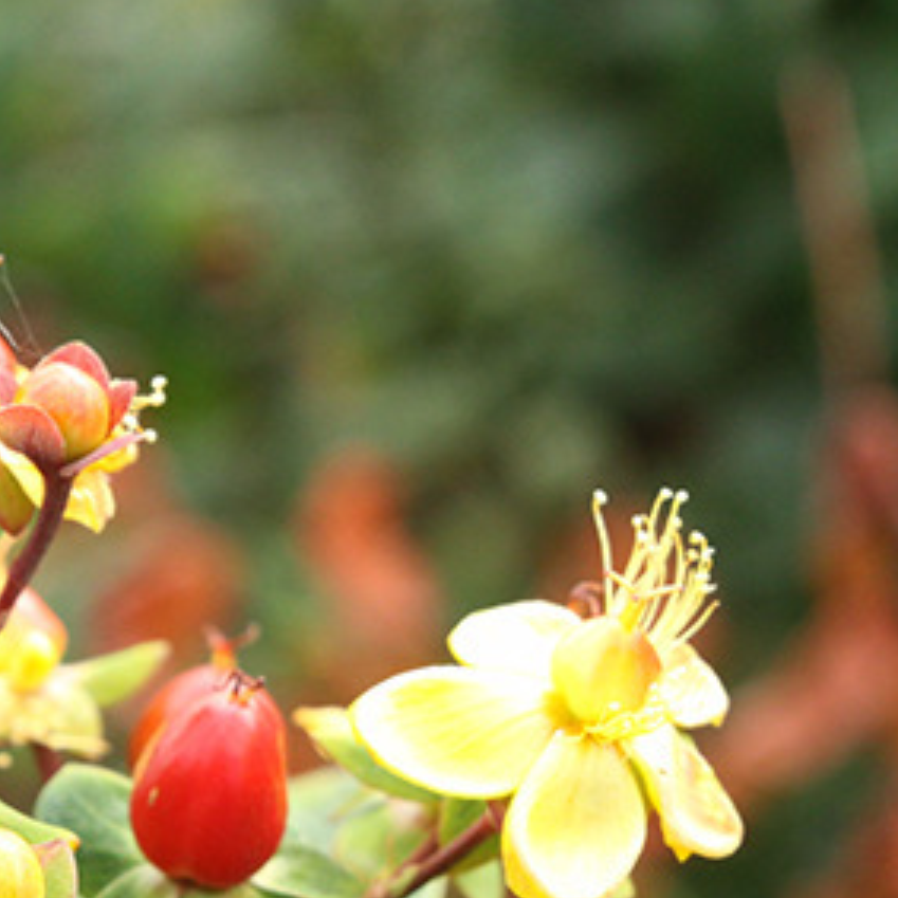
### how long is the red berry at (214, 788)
1.3 centimetres

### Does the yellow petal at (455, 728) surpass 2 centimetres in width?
no

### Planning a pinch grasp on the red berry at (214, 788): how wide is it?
0.9 centimetres

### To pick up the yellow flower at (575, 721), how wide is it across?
2.2 centimetres

